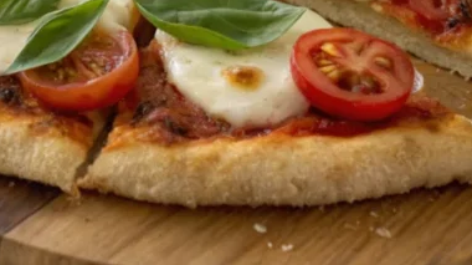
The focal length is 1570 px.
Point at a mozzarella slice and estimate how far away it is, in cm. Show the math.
Pixel: (240, 76)
Endpoints: (165, 72), (292, 79)
Size in pixels = √((292 - 165)² + (79 - 72)²) = 127 px
Actual size ≈ 4.7 cm
Distance from the camera = focal length · actual size / size in pixels = 1570 · 4.7 / 127 = 58.1 cm
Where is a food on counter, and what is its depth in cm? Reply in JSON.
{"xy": [184, 16], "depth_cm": 60.1}
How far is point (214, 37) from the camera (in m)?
0.591
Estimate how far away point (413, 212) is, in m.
0.543
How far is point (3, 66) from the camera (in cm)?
59.8
